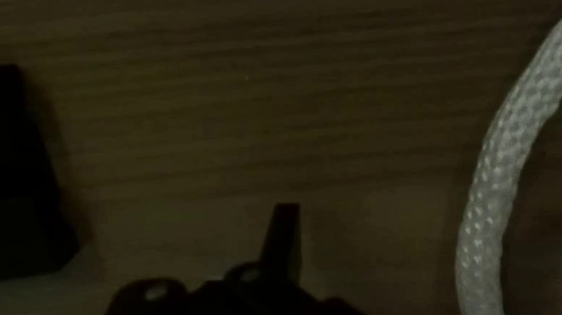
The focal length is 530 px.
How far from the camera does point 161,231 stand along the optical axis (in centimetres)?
18.7

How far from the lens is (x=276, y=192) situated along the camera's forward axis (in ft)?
0.58

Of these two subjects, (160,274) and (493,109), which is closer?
(493,109)

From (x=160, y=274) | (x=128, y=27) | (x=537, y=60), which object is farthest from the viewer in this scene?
(x=160, y=274)

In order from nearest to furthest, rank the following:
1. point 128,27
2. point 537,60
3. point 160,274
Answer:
point 537,60 < point 128,27 < point 160,274

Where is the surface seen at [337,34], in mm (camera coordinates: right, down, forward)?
(17, -38, 160)

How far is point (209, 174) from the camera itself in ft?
0.59

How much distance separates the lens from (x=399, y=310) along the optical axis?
18.5 centimetres

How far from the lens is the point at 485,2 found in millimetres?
152

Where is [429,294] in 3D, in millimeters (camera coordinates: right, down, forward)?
(52, 48, 182)

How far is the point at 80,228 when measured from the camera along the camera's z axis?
19.1 centimetres

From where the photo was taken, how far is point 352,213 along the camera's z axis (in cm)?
17.7

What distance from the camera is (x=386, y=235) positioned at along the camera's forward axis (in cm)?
17.7

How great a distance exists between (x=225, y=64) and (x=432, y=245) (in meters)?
0.09

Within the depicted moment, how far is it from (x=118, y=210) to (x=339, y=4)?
10.0cm

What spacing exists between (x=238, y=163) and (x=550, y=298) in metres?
0.12

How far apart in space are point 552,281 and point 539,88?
2.86 inches

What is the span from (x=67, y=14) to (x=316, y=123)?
0.271 feet

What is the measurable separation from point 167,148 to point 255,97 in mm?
34

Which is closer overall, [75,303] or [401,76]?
[401,76]

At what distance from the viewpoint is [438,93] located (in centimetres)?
16.1

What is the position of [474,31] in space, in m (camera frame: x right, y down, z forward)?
(0.058, -0.038, 0.154)

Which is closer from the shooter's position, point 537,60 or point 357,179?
point 537,60
